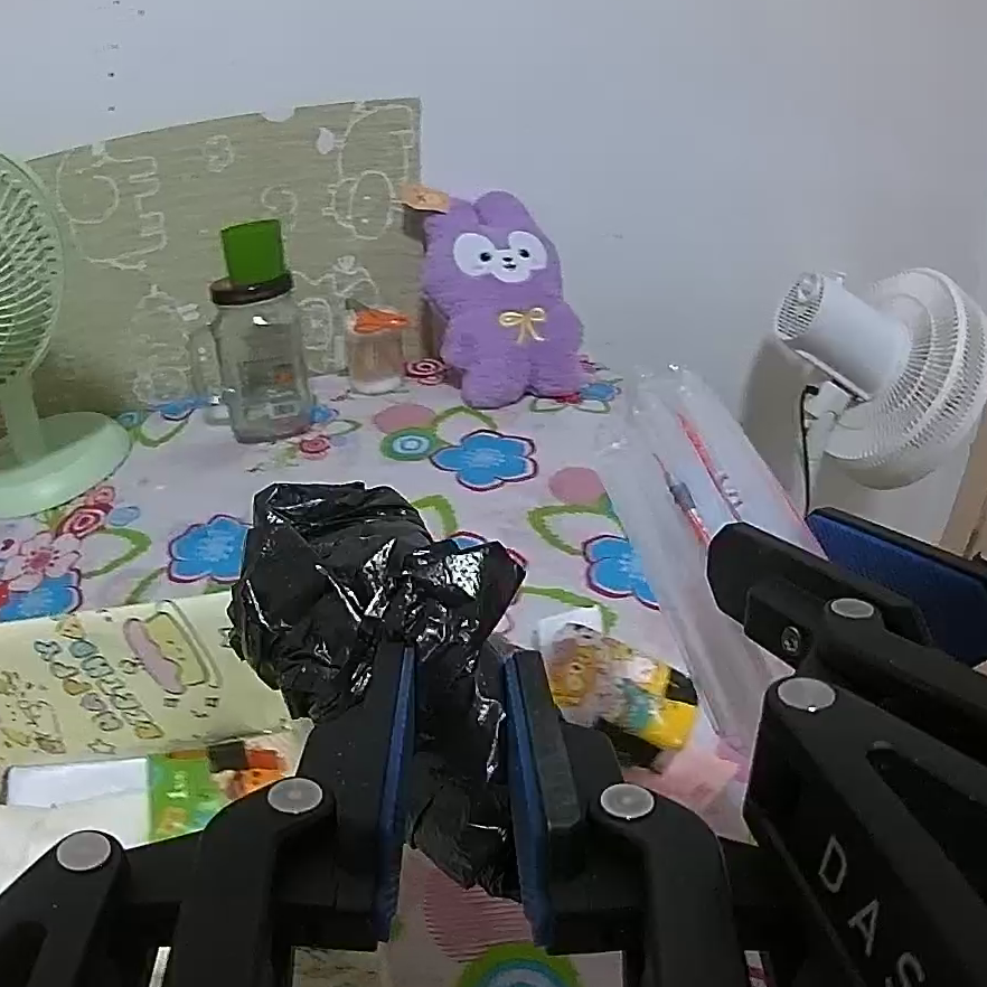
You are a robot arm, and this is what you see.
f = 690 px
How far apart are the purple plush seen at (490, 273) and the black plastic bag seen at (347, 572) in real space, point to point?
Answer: Approx. 522 millimetres.
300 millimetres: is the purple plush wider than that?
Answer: No.
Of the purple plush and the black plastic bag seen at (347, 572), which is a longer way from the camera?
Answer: The purple plush.
